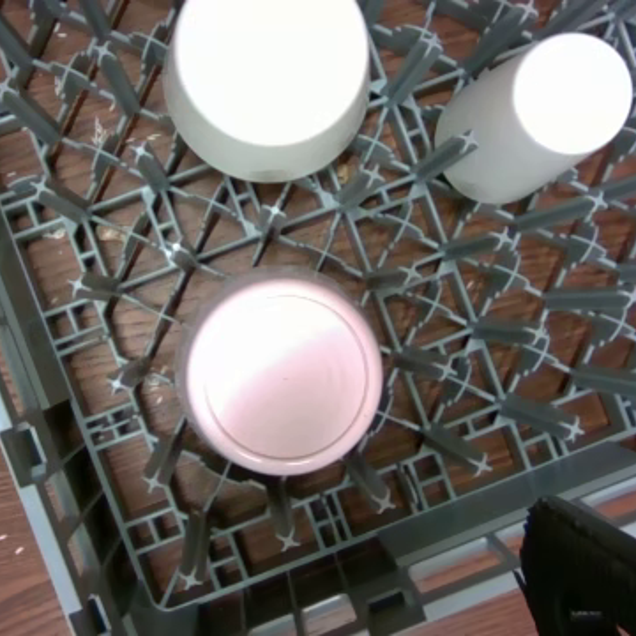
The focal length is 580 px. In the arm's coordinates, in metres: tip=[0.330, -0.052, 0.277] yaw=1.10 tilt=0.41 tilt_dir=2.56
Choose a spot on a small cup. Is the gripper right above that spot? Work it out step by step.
Small cup: pixel (265, 76)
Where the gripper would land: (231, 377)
Error right in the picture ~ 0.015 m
Error up in the picture ~ 0.148 m
Picture right, in the arm's axes = (cos(yaw), sin(yaw)) = (cos(1.10), sin(1.10)) = (0.454, 0.891)
Picture up, in the arm's axes = (-sin(yaw), cos(yaw)) = (-0.891, 0.454)
Move = error right * picture right + error up * picture up = 0.015 * (0.454, 0.891) + 0.148 * (-0.891, 0.454) = (-0.125, 0.081) m
New position = tip + move = (0.330, -0.052) + (-0.125, 0.081) = (0.205, 0.029) m
Distance to move = sqrt((-0.125)**2 + 0.081**2) = 0.149 m
Lined up (within 0.02 m)? 0.149 >= 0.02, so no
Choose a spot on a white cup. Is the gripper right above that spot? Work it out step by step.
White cup: pixel (541, 108)
Where the gripper would land: (231, 377)
Error right in the picture ~ 0.140 m
Error up in the picture ~ 0.127 m
Picture right, in the arm's axes = (cos(yaw), sin(yaw)) = (cos(1.10), sin(1.10)) = (0.454, 0.891)
Picture up, in the arm's axes = (-sin(yaw), cos(yaw)) = (-0.891, 0.454)
Move = error right * picture right + error up * picture up = 0.140 * (0.454, 0.891) + 0.127 * (-0.891, 0.454) = (-0.050, 0.182) m
New position = tip + move = (0.330, -0.052) + (-0.050, 0.182) = (0.280, 0.130) m
Distance to move = sqrt((-0.050)**2 + 0.182**2) = 0.189 m
Lined up (within 0.02 m)? 0.189 >= 0.02, so no
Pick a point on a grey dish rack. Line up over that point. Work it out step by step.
Grey dish rack: pixel (592, 318)
Where the gripper would land: (231, 377)
Error right in the picture ~ 0.235 m
Error up in the picture ~ 0.029 m
Picture right, in the arm's axes = (cos(yaw), sin(yaw)) = (cos(1.10), sin(1.10)) = (0.454, 0.891)
Picture up, in the arm's axes = (-sin(yaw), cos(yaw)) = (-0.891, 0.454)
Move = error right * picture right + error up * picture up = 0.235 * (0.454, 0.891) + 0.029 * (-0.891, 0.454) = (0.081, 0.223) m
New position = tip + move = (0.330, -0.052) + (0.081, 0.223) = (0.411, 0.171) m
Distance to move = sqrt(0.081**2 + 0.223**2) = 0.237 m
Lined up already (within 0.02 m)? 0.237 >= 0.02, so no
